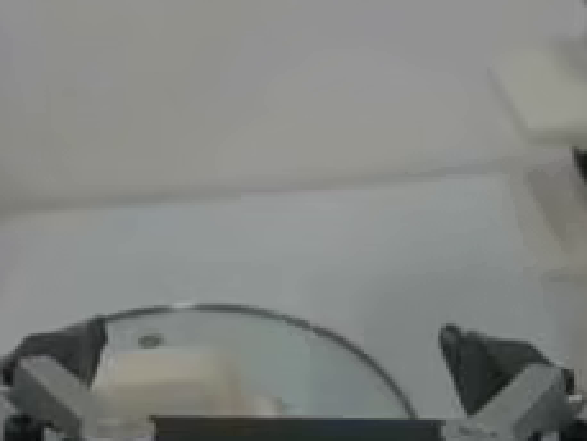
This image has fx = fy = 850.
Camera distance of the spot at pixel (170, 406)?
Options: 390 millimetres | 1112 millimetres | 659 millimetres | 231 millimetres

390 millimetres

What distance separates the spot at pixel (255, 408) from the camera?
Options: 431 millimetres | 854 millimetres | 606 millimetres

431 millimetres

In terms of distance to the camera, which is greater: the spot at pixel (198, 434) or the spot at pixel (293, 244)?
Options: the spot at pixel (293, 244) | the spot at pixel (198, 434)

the spot at pixel (293, 244)

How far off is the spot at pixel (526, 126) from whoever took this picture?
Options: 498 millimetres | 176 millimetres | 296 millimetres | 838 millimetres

296 millimetres

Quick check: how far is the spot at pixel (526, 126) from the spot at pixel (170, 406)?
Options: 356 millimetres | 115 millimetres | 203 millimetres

203 millimetres

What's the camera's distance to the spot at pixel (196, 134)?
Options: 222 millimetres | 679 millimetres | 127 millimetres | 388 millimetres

679 millimetres

